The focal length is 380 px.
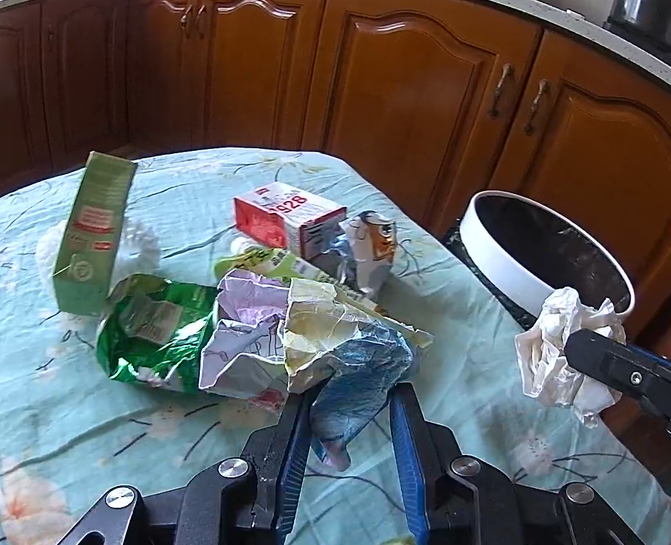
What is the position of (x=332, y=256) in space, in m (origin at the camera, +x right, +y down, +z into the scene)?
(-0.002, -0.011, 0.257)

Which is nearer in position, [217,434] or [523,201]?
[217,434]

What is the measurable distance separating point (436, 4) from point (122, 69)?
119.0 centimetres

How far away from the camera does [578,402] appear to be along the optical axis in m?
0.151

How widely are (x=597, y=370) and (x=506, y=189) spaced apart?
621mm

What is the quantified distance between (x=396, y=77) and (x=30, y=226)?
0.682 metres

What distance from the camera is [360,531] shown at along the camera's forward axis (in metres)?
0.148

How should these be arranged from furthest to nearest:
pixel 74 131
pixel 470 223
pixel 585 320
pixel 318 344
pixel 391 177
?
pixel 74 131
pixel 391 177
pixel 470 223
pixel 585 320
pixel 318 344

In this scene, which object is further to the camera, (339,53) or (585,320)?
(339,53)

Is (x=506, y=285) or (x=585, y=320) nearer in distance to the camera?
(x=585, y=320)

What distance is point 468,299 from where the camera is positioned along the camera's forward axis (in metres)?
0.286

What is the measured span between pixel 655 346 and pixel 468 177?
57.3 centimetres

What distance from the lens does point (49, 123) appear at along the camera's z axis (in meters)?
1.020

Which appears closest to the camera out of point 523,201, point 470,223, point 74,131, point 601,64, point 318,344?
point 318,344

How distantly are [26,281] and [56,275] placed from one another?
0.128 metres

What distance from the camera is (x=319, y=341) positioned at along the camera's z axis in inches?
4.14

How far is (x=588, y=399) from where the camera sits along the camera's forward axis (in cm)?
14.6

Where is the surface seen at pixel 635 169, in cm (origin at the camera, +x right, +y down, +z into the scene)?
(52.6, -19.4, 50.7)

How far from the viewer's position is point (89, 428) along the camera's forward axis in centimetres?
15.9

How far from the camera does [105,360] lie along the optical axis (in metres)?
0.168

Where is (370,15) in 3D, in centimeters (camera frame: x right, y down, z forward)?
(6.7, -52.6, 65.4)

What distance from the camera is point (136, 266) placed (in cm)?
21.3

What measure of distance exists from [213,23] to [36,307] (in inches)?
38.93
